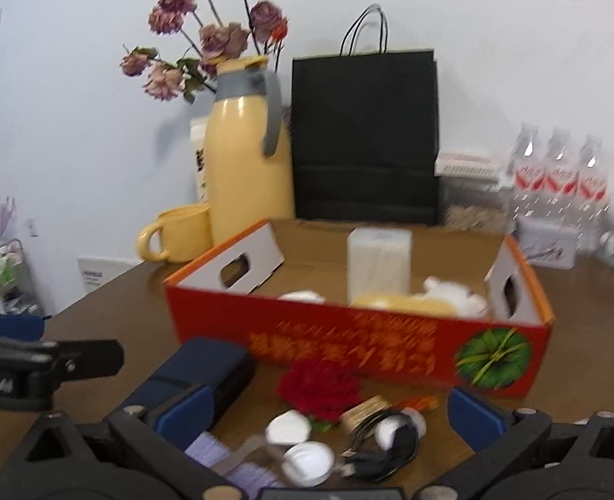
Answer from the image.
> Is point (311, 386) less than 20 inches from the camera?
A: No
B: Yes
B
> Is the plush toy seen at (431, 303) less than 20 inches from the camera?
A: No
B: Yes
B
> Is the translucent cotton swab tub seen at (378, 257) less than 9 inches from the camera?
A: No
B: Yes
A
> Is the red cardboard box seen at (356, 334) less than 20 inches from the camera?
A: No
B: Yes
B
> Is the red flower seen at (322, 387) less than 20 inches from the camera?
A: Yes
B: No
A
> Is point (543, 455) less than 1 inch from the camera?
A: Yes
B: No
B
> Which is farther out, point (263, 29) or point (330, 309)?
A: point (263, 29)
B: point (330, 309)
A
